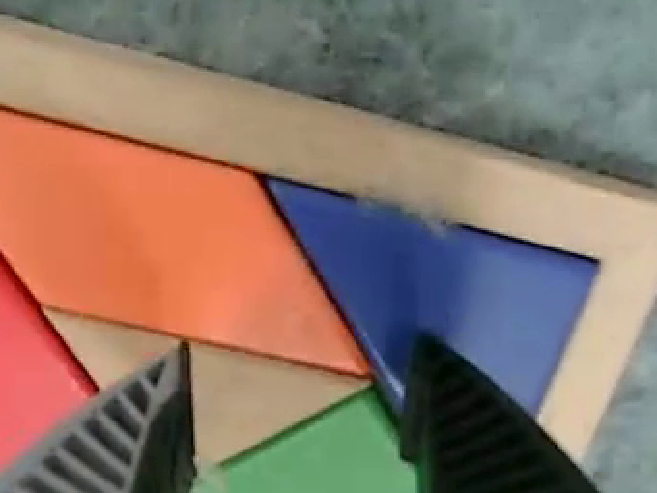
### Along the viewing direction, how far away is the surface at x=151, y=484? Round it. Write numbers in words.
ten centimetres

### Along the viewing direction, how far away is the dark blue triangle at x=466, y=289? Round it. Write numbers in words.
thirteen centimetres

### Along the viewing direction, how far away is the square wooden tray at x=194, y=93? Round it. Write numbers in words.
eleven centimetres

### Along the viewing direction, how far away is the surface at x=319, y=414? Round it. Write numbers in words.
thirteen centimetres

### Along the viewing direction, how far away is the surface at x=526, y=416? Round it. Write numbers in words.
eleven centimetres

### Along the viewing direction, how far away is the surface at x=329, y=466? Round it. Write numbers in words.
thirteen centimetres

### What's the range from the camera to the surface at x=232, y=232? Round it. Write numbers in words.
twelve centimetres

